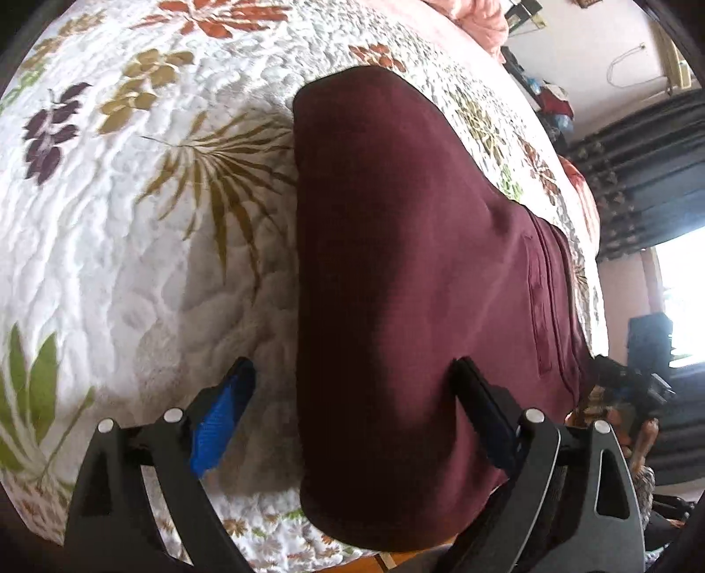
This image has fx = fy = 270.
> Where in the image can you see a floral quilt? Write "NOT_FOUND" for anything that's not in the picture.
<132, 264>
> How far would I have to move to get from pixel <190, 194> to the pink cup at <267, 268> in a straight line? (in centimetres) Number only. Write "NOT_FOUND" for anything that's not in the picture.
NOT_FOUND
> Depth ordering question: pixel <328, 435> in front of pixel <264, 263> relative to the camera?
yes
> i need the depth for pixel <251, 376>
(in centimetres) Number only.
9.6
